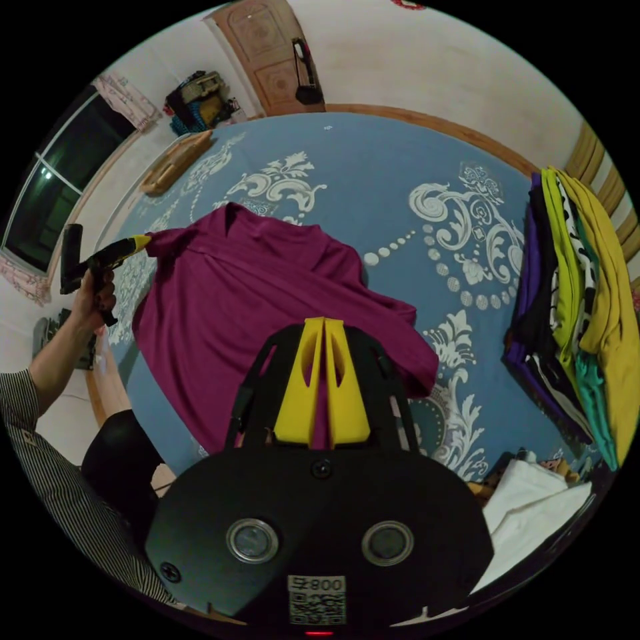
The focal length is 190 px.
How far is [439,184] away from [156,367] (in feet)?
2.411

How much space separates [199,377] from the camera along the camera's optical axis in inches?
11.52

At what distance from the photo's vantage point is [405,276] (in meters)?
0.265

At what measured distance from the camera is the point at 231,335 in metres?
0.294

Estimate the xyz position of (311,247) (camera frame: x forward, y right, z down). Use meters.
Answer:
(0.284, -0.018, -0.126)

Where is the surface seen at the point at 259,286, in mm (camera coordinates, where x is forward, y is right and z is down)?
(299, -105, -68)

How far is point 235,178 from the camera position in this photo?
1.405 feet

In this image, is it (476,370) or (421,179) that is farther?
(421,179)

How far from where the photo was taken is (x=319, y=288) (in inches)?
10.64

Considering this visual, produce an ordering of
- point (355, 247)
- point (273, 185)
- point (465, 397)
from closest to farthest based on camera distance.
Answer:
1. point (465, 397)
2. point (355, 247)
3. point (273, 185)

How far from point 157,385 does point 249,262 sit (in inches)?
13.72

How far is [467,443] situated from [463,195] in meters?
0.463

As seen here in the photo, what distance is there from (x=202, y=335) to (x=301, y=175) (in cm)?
41.8

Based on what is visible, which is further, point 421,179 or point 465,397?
point 421,179

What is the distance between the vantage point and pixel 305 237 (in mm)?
296

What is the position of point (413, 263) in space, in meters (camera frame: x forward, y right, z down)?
(0.266, 0.143, -0.100)

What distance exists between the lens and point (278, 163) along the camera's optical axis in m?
0.397

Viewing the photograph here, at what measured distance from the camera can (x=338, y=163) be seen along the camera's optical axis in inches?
13.73

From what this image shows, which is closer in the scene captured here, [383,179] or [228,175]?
[383,179]

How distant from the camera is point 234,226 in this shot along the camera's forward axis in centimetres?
35.5

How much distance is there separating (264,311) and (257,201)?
296 mm

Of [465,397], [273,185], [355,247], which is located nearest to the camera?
[465,397]

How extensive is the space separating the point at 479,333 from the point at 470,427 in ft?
0.455
